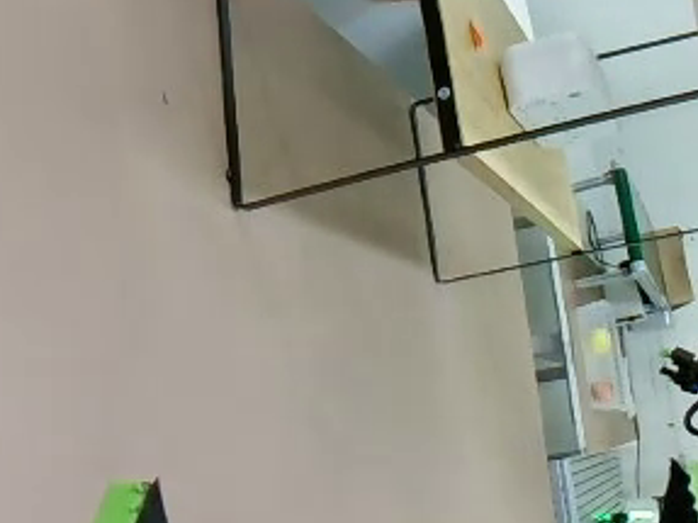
Q: Estimate how far from the lens the spot at x=621, y=405 is.
A: 248 centimetres.
Q: Estimate how far from the lens the spot at x=110, y=222 is.
A: 46 centimetres.
Q: Estimate how far from the lens the spot at x=244, y=142 is.
A: 61 centimetres.
Q: Estimate how far from the lens the spot at x=682, y=200 is.
A: 302 centimetres.
Q: Estimate how far from the lens the spot at x=575, y=422 is.
A: 205 centimetres.
Q: Estimate how far from the lens the spot at x=263, y=66 is.
A: 66 centimetres.
Q: What's the camera depth reading for the spot at x=599, y=390?
A: 225 centimetres.
